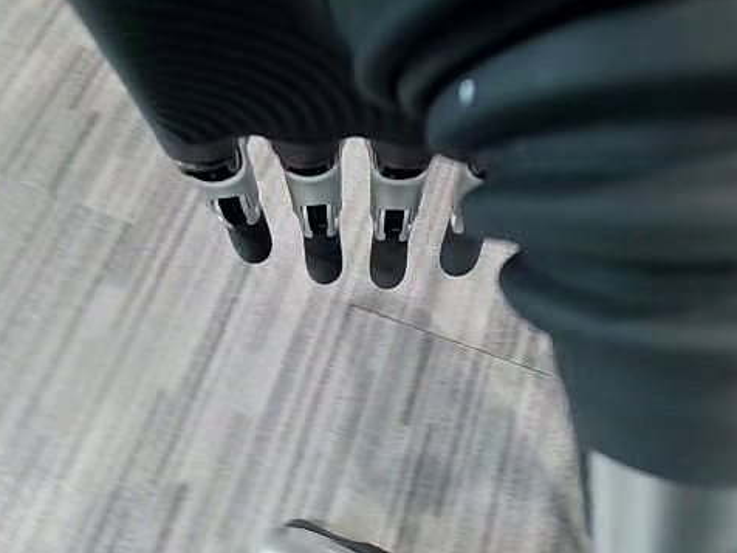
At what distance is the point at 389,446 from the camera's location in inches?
21.90

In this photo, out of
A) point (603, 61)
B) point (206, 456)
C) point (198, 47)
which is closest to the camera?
point (603, 61)

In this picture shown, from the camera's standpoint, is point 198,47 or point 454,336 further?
point 454,336

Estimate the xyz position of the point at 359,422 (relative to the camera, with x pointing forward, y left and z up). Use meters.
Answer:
(0.580, 0.011, -0.180)

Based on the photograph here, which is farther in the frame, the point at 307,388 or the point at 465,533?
the point at 307,388

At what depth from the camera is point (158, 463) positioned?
56.2cm

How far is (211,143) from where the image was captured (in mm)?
97

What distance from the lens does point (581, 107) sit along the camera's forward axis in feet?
0.167

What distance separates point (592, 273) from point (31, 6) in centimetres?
99.6

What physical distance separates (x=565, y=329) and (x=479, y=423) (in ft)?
1.691

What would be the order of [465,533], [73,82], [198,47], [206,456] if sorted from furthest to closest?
[73,82], [206,456], [465,533], [198,47]

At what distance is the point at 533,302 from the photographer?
6.9 centimetres

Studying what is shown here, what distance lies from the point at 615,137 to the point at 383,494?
55.1cm

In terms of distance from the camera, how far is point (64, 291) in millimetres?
632

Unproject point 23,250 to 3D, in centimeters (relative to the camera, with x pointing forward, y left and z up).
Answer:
(65.0, 45.7, 3.3)

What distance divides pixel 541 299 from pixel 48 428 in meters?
0.674

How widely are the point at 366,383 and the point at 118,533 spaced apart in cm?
33.7

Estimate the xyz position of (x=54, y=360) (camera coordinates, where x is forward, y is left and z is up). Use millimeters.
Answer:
(600, 394, -106)

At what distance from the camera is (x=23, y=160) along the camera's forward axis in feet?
2.285

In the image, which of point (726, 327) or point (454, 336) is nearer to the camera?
point (726, 327)

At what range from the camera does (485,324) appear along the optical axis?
59.8 cm

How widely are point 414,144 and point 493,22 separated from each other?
0.125ft

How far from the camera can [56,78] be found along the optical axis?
2.451ft
